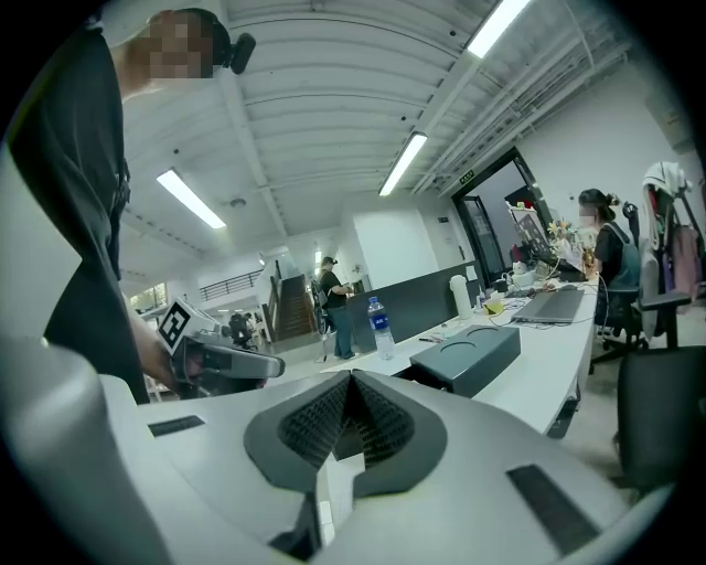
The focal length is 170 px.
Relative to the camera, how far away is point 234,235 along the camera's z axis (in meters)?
2.778

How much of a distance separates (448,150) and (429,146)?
28.6 centimetres

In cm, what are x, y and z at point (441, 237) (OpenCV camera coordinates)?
(172.6, -90.0, 298.1)

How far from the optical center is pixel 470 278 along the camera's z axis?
77.6cm

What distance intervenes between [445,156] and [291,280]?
436.6cm

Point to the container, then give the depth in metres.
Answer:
(474, 356), 0.269 metres

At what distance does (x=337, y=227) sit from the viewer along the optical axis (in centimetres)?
373.6

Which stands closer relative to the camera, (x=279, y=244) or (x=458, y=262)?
(x=458, y=262)

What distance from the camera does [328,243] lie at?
3907mm

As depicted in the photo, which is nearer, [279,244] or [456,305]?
[456,305]

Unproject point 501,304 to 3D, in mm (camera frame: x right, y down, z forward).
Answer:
(659, 90, 598)

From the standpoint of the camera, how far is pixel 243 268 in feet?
12.253

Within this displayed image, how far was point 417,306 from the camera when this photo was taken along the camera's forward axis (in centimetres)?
70.2

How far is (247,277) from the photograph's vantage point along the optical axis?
3.900 meters

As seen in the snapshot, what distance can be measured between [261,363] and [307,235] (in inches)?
145.97

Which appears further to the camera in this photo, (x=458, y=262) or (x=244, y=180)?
(x=458, y=262)

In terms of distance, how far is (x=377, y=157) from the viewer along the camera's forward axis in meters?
2.045
